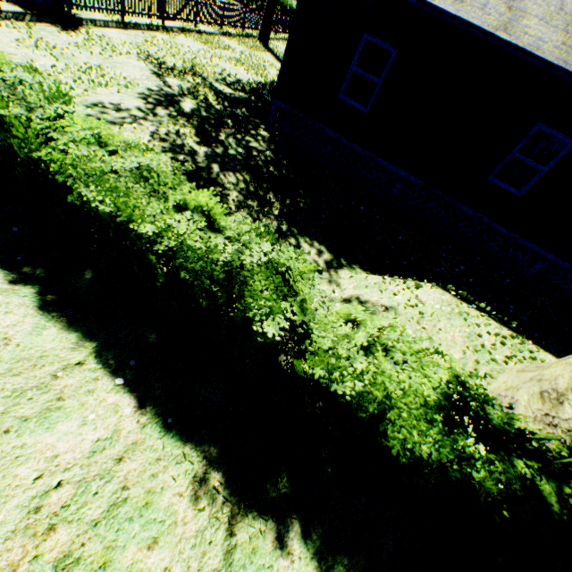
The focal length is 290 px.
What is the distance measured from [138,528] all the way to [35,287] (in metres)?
3.34

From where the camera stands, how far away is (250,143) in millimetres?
9273

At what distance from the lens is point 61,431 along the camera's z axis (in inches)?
117

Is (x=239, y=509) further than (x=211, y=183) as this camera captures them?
No

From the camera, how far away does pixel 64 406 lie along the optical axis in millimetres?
3197

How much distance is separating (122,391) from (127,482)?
100 centimetres

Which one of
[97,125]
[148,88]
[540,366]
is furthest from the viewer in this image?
[148,88]

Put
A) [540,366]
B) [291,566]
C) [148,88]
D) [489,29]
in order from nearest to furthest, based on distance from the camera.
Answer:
[291,566]
[540,366]
[489,29]
[148,88]

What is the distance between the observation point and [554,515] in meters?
2.61

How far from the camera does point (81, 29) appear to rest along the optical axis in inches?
425

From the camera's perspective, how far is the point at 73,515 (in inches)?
99.0

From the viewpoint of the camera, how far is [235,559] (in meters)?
2.90

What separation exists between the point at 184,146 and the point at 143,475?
7670 mm

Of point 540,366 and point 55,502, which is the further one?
point 540,366

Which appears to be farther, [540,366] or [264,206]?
[264,206]

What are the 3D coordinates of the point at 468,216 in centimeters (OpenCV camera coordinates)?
(580, -220, 907)

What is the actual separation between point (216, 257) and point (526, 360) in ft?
21.5

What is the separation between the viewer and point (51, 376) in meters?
3.31

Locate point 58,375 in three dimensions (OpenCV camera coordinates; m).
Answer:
(-2.67, 1.05, 3.35)

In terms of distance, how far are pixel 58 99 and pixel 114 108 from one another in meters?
4.43

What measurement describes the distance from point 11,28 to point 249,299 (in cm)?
1310

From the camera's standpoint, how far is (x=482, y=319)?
630cm

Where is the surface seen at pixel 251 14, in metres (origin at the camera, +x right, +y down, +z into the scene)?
(-2.40, -18.91, 19.94)
